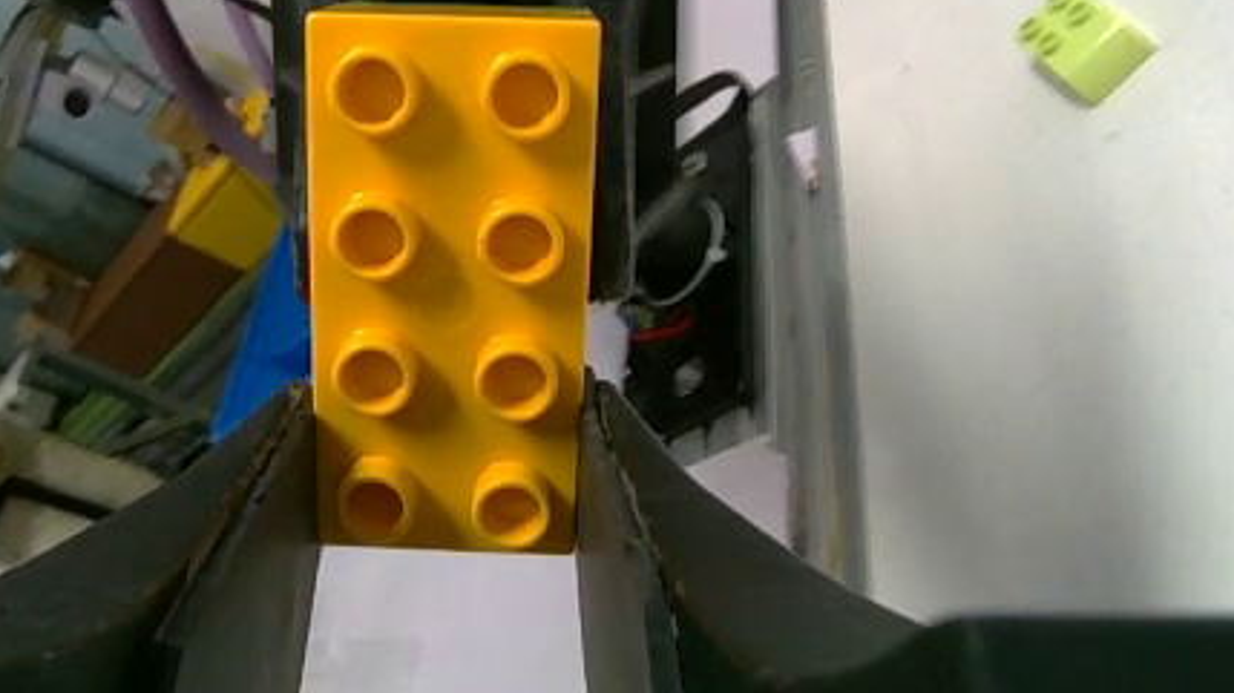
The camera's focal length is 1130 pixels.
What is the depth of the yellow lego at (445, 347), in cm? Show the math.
True size ≈ 6.3 cm
Opposite edges: (440, 548), (455, 11)
Apparent size = sqrt((455 - 440)^2 + (548 - 11)^2) = 537 px
Depth = focal length * true size / apparent size = 1130 * 6.3 / 537 = 13.3 cm
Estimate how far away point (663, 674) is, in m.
0.077
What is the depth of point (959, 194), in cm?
50.0
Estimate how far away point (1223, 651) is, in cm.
3.3
